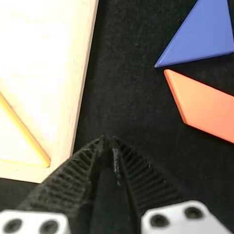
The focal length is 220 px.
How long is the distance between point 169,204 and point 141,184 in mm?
16

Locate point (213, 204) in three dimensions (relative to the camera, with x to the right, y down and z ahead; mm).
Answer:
(63, 57, 140)

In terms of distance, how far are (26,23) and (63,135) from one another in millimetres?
72

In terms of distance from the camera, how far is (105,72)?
0.457ft

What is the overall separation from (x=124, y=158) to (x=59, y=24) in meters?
0.091

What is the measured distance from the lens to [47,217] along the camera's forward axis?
7.6 centimetres

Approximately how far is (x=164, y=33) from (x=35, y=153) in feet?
0.358

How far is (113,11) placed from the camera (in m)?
0.138

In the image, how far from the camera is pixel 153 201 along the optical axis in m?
0.085

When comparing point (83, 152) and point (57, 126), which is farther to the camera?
point (57, 126)

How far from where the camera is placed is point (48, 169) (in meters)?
0.139

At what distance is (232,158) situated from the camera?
0.456 feet

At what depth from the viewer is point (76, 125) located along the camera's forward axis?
0.460 feet

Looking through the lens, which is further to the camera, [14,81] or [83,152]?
[14,81]

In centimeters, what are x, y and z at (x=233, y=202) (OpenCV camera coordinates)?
(7.7, 5.6, 14.0)

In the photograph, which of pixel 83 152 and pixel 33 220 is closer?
pixel 33 220

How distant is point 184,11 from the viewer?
13.7 cm
